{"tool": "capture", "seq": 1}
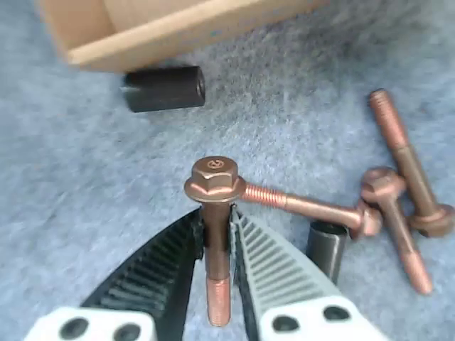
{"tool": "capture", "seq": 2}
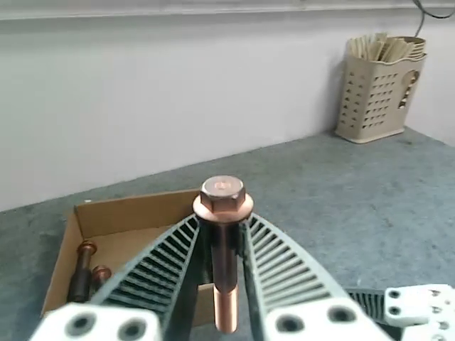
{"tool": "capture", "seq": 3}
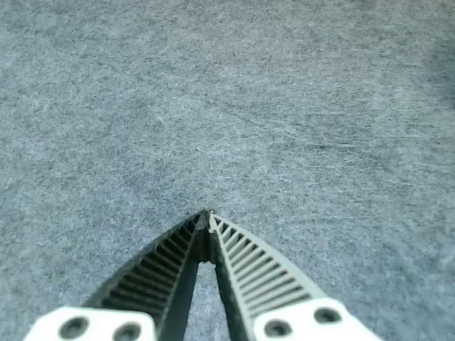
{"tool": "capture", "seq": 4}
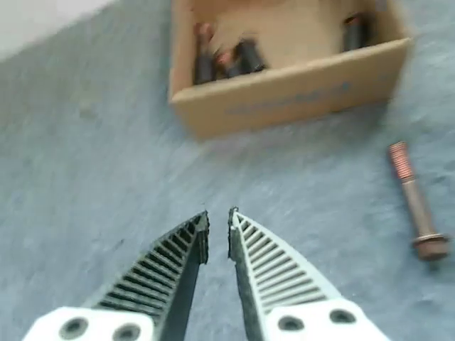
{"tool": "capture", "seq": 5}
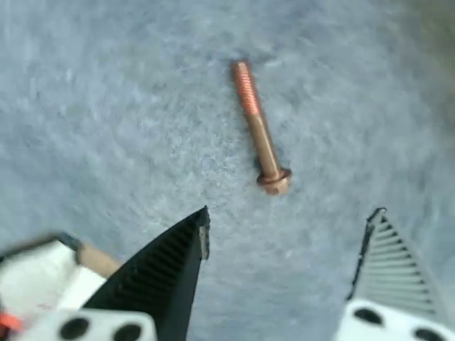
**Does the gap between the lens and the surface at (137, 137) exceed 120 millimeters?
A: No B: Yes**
B

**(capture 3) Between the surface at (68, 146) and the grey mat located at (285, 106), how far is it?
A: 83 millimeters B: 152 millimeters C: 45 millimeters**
B

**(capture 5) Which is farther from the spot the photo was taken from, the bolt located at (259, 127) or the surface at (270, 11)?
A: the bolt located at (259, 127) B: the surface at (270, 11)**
A

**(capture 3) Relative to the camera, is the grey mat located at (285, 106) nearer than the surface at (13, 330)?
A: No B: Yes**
A

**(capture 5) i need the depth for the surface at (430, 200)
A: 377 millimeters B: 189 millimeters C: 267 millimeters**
B

